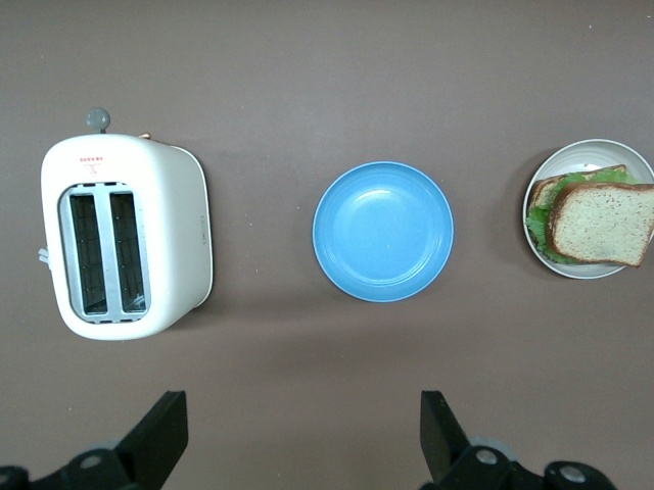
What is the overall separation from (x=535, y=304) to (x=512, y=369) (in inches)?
4.20

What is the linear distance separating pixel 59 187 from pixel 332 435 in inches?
19.86

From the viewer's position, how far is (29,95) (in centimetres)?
54.8

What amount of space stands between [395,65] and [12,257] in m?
0.620

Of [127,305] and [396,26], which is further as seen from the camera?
[396,26]

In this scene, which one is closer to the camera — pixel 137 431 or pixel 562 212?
pixel 137 431

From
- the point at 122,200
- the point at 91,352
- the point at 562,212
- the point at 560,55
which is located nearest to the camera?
the point at 122,200

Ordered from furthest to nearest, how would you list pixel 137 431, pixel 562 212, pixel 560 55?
pixel 560 55 → pixel 562 212 → pixel 137 431

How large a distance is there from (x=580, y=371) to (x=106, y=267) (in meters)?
0.681

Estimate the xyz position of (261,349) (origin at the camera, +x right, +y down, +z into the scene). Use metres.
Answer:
(-0.105, 0.152, 0.601)

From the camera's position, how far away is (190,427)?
616 mm

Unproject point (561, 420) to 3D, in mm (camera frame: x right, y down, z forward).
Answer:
(367, 271, 623)

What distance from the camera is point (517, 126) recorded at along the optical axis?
56.4 centimetres

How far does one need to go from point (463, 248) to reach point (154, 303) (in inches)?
16.64

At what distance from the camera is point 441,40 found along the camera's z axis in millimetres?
546

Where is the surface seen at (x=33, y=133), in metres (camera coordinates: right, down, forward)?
(-0.420, -0.164, 0.555)

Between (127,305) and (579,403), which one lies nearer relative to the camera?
(127,305)

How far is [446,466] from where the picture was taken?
0.375 ft

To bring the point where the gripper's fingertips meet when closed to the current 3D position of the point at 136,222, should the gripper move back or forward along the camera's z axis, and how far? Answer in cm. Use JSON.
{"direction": "forward", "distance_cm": 25.0}

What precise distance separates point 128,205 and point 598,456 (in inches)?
30.80

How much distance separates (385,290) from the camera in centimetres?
57.8

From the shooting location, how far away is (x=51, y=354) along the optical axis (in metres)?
0.596

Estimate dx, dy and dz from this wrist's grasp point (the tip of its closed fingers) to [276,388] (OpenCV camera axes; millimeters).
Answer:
(-73, 152, 445)

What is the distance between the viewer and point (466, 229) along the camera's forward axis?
58.2cm

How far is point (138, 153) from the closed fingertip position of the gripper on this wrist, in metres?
0.348

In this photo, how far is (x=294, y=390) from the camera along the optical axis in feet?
2.002

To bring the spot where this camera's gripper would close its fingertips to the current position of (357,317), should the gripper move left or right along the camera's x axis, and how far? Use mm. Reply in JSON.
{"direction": "right", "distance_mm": 50}
